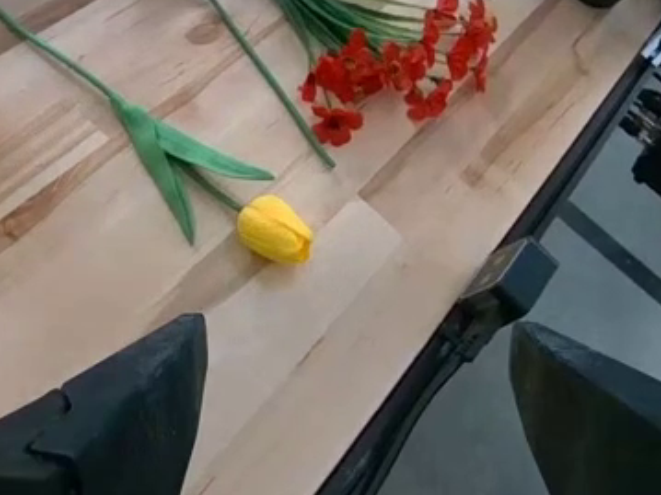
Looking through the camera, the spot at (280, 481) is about 315 millimetres away.
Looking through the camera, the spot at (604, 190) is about 1661 millimetres away.
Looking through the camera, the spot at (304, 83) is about 422 millimetres away.
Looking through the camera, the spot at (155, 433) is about 79 millimetres away.
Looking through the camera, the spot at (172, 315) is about 332 millimetres away.
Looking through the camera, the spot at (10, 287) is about 312 millimetres away.
